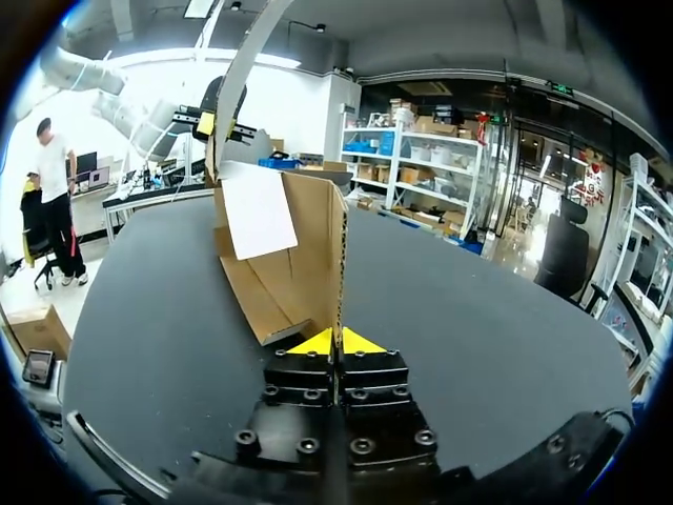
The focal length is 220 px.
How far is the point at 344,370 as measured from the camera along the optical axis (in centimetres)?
7.5

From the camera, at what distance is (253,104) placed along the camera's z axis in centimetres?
265.6

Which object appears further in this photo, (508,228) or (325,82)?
(508,228)

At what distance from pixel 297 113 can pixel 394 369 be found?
3.973 m

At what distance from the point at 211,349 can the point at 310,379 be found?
0.127 m

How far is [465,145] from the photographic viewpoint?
204.8 centimetres

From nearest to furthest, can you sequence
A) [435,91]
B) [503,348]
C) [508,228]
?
[503,348] < [435,91] < [508,228]

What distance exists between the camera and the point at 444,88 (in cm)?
278.5

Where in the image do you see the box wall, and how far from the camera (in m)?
(300,254), 0.143 m

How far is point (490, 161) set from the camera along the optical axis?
1966 mm

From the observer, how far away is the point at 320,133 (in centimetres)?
342.4

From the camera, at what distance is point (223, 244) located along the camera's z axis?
0.292 m

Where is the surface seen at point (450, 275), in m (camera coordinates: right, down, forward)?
(0.187, 0.037, 0.335)

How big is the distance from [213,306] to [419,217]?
2744 millimetres

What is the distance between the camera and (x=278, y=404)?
0.062m

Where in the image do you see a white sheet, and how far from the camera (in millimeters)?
(258, 210), 114 millimeters

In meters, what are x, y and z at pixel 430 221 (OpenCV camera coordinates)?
(1.133, -0.387, 2.547)

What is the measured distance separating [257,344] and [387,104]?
13.662ft

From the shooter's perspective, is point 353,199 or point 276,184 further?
point 353,199
